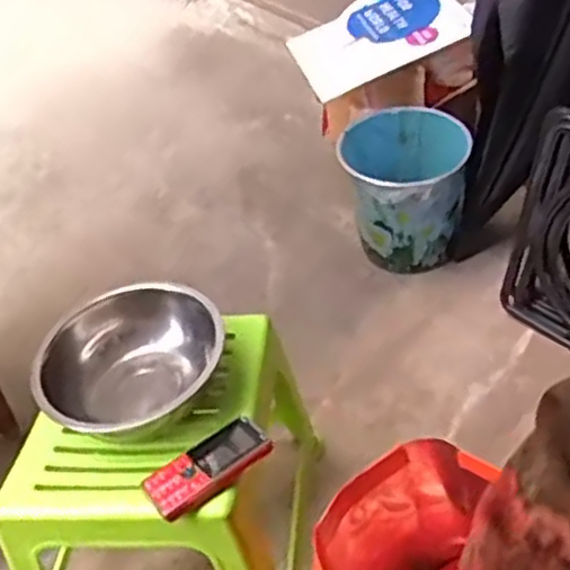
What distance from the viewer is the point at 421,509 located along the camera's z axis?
87.2cm

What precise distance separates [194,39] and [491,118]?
42.55 inches

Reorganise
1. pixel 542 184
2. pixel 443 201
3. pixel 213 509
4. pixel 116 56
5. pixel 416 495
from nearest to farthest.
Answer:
pixel 213 509 → pixel 416 495 → pixel 542 184 → pixel 443 201 → pixel 116 56

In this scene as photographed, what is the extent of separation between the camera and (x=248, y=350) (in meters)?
0.89

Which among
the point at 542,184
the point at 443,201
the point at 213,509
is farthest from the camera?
the point at 443,201

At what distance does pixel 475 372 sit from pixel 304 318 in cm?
32.0

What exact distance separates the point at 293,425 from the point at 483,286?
0.36m

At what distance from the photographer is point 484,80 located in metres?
1.08

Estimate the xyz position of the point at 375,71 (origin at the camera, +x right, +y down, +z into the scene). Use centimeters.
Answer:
(15.0, -35.2, 125.3)

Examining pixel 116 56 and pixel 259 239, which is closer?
pixel 259 239

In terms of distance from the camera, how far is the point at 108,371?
900mm

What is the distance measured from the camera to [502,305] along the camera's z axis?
117.1 centimetres

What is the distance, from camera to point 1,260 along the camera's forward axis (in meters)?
1.51

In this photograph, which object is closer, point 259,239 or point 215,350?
point 215,350

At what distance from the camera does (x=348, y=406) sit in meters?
1.18

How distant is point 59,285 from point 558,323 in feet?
2.92

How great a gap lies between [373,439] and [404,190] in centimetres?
37.1

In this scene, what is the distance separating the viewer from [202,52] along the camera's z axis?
6.469 ft

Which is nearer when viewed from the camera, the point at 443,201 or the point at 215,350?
the point at 215,350

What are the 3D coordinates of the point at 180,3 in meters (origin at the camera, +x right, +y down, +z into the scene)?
(-0.276, -0.750, 2.056)

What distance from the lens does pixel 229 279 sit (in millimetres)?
1420

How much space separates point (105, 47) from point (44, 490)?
5.278ft

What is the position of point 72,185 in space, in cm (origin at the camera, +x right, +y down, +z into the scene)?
(-45.6, -21.7, 171.1)
